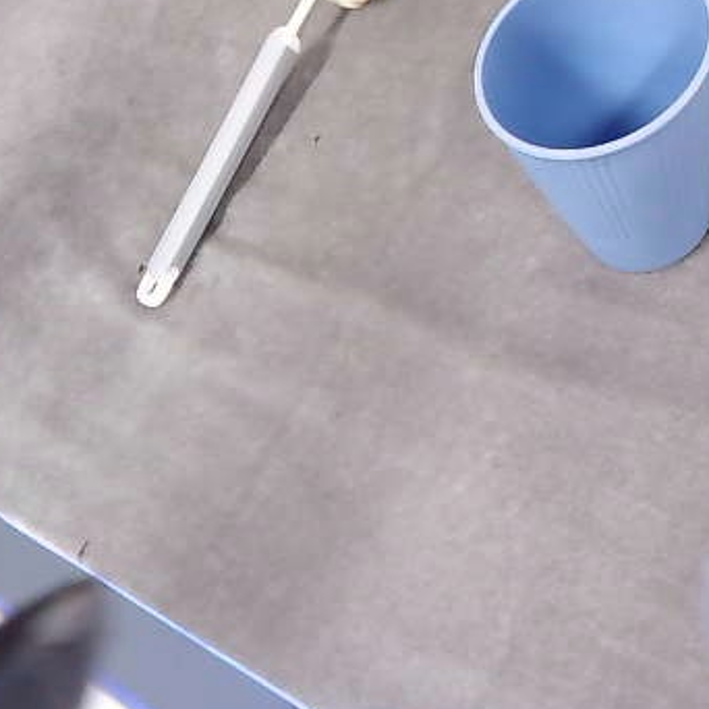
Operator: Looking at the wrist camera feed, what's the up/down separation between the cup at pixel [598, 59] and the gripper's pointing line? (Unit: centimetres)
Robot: Estimate: 7.1 centimeters up.
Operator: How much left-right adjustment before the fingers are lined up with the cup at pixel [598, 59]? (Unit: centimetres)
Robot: Something like 7.1 centimeters right.
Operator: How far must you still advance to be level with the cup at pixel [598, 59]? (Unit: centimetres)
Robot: Approx. 28.0 centimeters.
